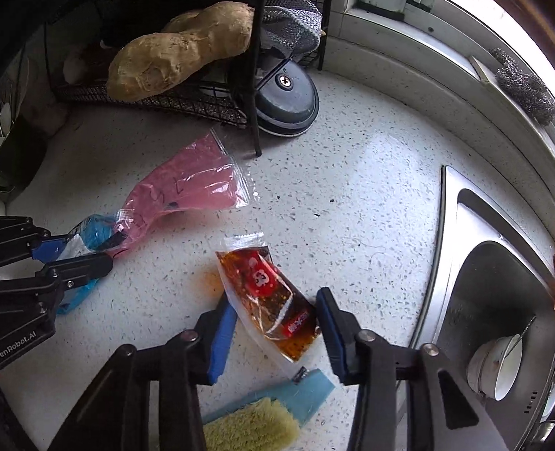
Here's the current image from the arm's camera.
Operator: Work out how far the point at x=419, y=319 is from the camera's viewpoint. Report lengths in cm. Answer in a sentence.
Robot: In this image, the depth of the point at x=419, y=319 is roughly 11.6 cm.
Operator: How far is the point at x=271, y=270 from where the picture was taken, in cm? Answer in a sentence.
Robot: Along the camera's viewing axis, the point at x=271, y=270 is 10.7 cm out.
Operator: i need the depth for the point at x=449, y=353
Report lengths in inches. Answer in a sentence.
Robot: Seen from the camera, the point at x=449, y=353 lies at a depth of 4.3 in.
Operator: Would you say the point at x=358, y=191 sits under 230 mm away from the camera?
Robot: yes
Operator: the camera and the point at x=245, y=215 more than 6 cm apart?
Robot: yes
